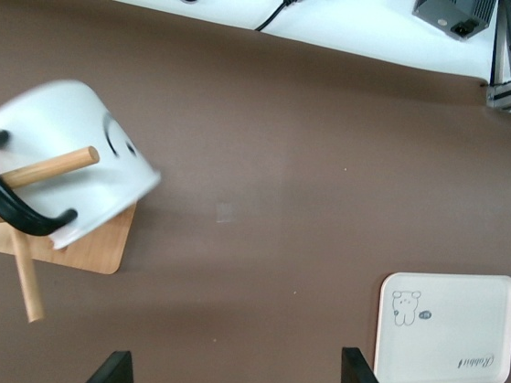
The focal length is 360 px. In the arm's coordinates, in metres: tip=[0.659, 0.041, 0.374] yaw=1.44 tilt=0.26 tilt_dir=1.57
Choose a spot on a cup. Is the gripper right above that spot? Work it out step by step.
Cup: pixel (58, 118)
Spot straight below the gripper: (190, 253)
Offset right in the image: about -0.092 m
Offset up in the image: about 0.125 m
Image right, in the arm's axes = (cos(yaw), sin(yaw)) = (cos(1.44), sin(1.44)) = (0.130, 0.991)
Image up, in the arm's axes = (-sin(yaw), cos(yaw)) = (-0.991, 0.130)
Move = offset right * image right + offset up * image up = -0.092 * (0.130, 0.991) + 0.125 * (-0.991, 0.130) = (-0.136, -0.075) m
Target = tip + move = (0.659, 0.041) + (-0.136, -0.075) = (0.523, -0.034) m
Distance to move = sqrt((-0.136)^2 + (-0.075)^2) = 0.155 m
Lined up (within 0.02 m)? 0.155 >= 0.02, so no
